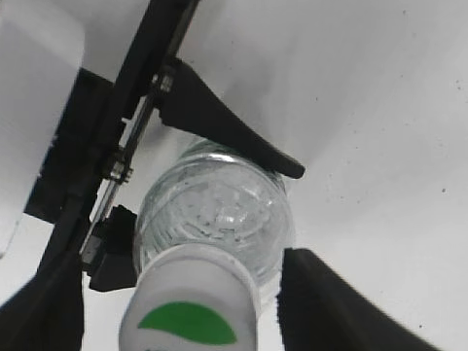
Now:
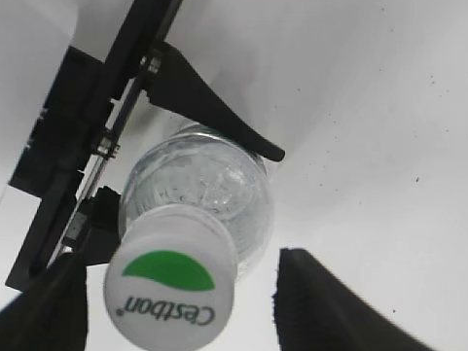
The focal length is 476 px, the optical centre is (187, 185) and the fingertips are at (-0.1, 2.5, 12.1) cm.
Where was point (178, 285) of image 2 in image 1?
[197, 339]
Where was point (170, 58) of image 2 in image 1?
[182, 75]
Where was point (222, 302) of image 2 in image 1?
out of view
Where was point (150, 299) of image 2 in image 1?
out of view
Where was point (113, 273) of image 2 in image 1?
[128, 325]
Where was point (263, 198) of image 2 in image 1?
[281, 216]
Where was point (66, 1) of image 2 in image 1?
[71, 25]
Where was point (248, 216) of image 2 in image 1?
[266, 233]
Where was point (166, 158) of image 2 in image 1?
[180, 186]
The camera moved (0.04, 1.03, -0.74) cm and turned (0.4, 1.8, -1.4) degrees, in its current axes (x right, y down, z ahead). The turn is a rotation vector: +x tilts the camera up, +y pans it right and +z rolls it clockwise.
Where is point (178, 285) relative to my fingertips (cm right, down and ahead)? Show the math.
Match in image 1: (197, 339)
Lens distortion: small
Corrected for the turn = (197, 339) rotated by (-0.4, -1.8, 1.4) degrees = (178, 343)
Parallax in y = 343 - 285 = 58 px
Pixels from centre = 343 - 185 = 158 px
Depth = (focal length * move down - pixels from centre * move ahead) / parallax = (476 * 1.03 - 158 * (-0.74)) / 58 = (490.28 - (-116.92)) / 58 = 607.2 / 58 = 10.5 cm
Right of the camera = (x - centre x) * depth / focal length = (178 - 187) * 10.5 / 476 = -0.2 cm
Down from the camera = (y - centre y) * depth / focal length = (285 - 185) * 10.5 / 476 = 2.2 cm
Offset = (right, down, depth) - fingertips = (-0.2, 2.2, 10.5) - (-0.1, 2.5, 12.1) = (-0.1, -0.3, -1.6) cm
Between the fingers? yes
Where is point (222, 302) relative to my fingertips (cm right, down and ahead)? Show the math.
Match in image 1: out of view, so can't triangulate
Estimated depth ≈ 10.8 cm
Right of the camera = (x - centre x) * depth / focal length = (222 - 187) * 10.8 / 476 = 0.8 cm
Down from the camera = (y - centre y) * depth / focal length = (302 - 185) * 10.8 / 476 = 2.7 cm
Offset = (right, down, depth) - fingertips = (0.8, 2.7, 10.8) - (-0.1, 2.5, 12.1) = (0.9, 0.2, -1.3) cm
Between the fingers? yes
